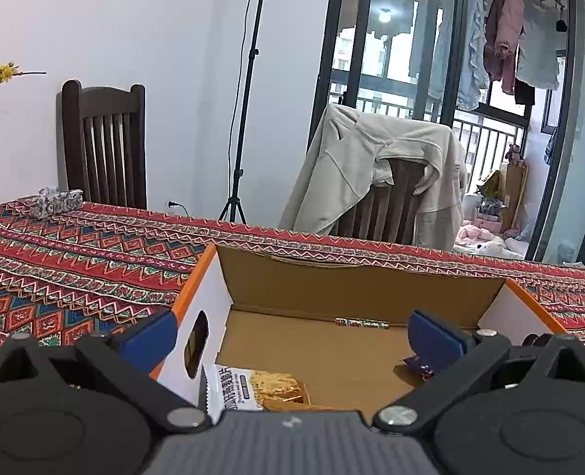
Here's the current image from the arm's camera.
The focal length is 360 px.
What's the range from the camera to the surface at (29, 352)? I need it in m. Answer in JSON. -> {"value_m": 0.072}
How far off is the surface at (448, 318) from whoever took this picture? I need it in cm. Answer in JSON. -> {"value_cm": 37.2}
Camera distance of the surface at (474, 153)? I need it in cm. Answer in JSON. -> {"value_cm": 354.3}
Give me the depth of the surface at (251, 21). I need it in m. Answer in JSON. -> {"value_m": 1.422}
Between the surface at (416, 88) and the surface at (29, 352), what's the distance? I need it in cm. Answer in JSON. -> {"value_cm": 214.9}
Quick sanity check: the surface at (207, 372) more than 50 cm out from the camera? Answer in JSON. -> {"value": false}
